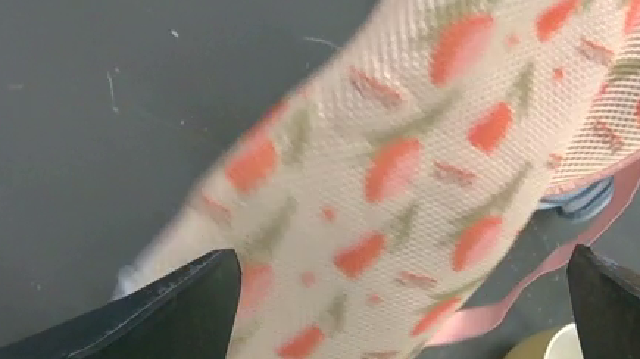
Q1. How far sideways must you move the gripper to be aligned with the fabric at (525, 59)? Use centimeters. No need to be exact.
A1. 5 cm to the right

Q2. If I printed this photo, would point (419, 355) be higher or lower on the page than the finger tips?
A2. lower

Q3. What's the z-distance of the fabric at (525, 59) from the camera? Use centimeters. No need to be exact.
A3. 23 cm

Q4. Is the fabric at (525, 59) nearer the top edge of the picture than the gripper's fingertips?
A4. yes

